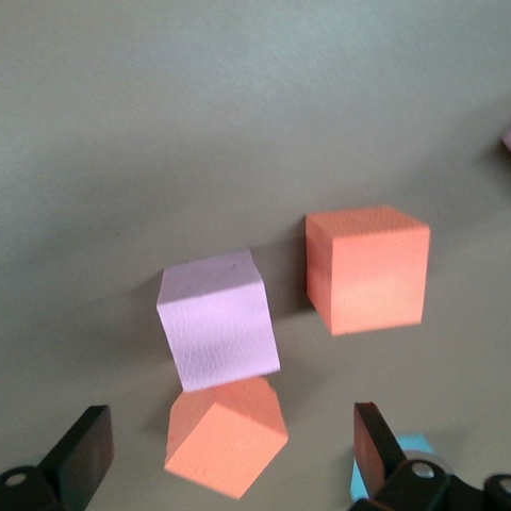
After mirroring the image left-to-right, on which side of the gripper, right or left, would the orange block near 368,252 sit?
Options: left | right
left
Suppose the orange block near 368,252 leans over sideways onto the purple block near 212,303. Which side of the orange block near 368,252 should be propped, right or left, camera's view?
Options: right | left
left
